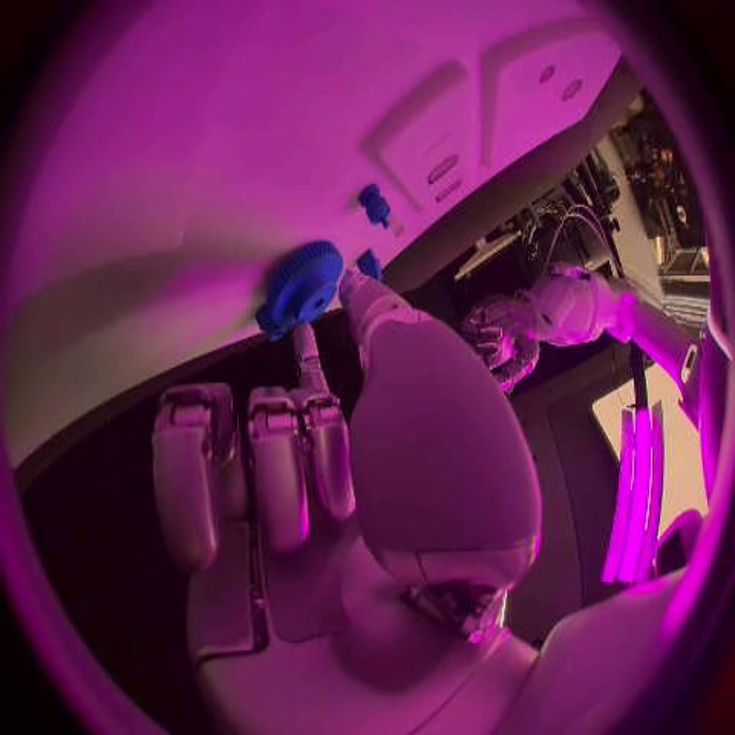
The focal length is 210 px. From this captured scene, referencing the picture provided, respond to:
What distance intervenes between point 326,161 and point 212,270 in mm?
67

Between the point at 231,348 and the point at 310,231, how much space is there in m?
0.117

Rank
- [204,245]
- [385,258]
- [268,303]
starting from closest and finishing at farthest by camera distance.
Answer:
[204,245] → [268,303] → [385,258]

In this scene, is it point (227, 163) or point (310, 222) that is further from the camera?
point (310, 222)

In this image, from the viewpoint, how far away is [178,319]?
0.087 m

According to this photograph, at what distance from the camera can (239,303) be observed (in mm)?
123

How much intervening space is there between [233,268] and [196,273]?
2.1 cm

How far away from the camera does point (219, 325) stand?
125 millimetres

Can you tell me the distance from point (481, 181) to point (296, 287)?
19.9 centimetres

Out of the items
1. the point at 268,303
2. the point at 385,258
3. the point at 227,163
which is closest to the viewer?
the point at 227,163

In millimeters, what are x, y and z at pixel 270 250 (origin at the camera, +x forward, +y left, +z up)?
(101, 50, 51)

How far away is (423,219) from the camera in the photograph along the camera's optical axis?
0.184 m

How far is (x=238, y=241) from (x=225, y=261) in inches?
0.46

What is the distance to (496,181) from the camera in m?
0.172

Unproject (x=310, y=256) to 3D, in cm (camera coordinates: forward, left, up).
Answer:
(12.0, 3.2, 5.5)

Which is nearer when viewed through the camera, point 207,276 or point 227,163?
point 227,163

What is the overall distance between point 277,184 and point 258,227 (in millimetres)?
21

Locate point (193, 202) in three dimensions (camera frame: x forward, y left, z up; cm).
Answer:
(4.8, 5.7, 4.5)

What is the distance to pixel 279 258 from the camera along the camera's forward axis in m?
0.113

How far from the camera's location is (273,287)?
126 mm

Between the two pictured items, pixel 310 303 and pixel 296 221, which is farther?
pixel 310 303

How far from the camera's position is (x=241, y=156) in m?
0.047

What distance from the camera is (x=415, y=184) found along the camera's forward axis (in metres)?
0.109
